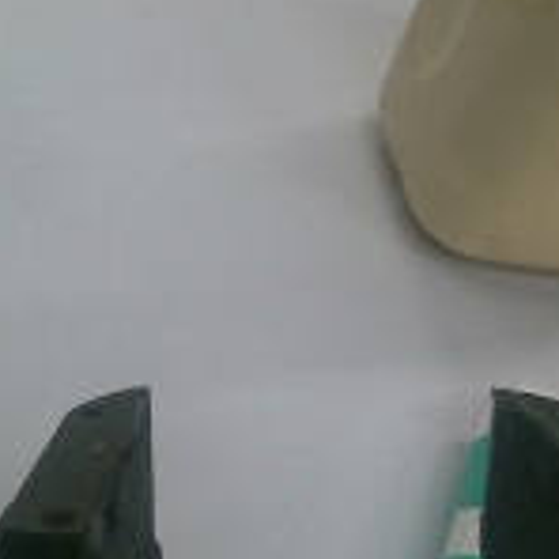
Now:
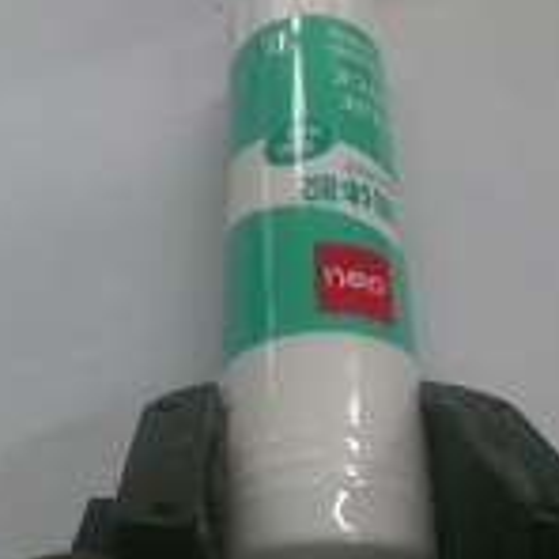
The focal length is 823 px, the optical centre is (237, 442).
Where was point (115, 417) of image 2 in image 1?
out of view
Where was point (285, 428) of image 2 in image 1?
out of view
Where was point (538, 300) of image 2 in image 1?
out of view
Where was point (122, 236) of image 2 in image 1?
[331, 525]
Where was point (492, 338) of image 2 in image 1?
out of view
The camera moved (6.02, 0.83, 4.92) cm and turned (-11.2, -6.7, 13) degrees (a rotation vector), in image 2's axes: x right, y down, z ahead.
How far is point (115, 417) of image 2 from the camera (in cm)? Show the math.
Same point in image 1: out of view, so can't triangulate
Estimated depth ≈ 11.8 cm
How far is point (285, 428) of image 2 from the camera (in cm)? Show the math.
Same point in image 1: out of view, so can't triangulate
Estimated depth ≈ 8.3 cm
